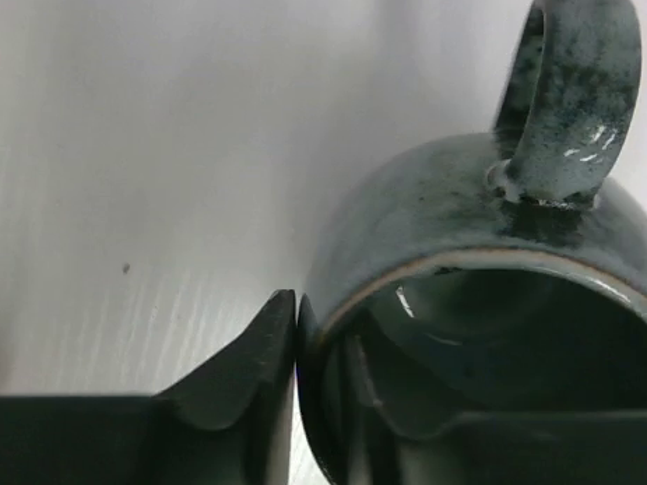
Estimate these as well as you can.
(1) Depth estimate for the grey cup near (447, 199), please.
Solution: 0.109 m
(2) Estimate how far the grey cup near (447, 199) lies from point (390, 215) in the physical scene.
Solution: 0.012 m
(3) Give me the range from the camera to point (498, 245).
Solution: 0.096 m
